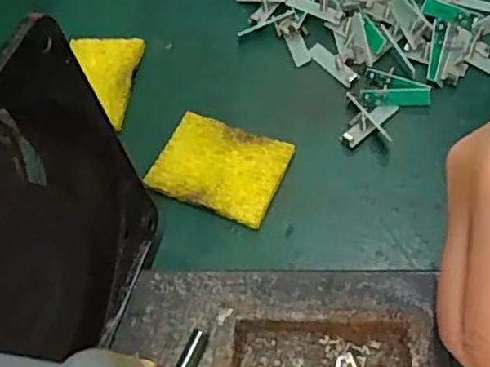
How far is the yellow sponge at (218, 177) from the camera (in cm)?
27.4
